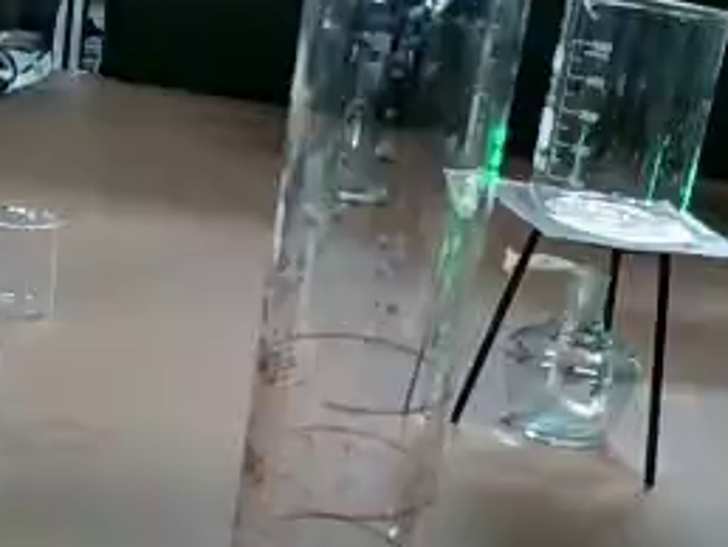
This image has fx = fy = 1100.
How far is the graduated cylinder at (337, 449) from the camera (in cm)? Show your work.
True size ≈ 2.9 cm
Opposite edges: (246, 436), (436, 464)
Apparent size = √((436 − 246)² + (464 − 436)²) = 192 px
Distance = focal length × true size / apparent size = 1100 × 2.9 / 192 = 16.6 cm
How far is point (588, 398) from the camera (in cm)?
62.3
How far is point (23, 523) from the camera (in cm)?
44.0
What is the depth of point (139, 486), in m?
0.488
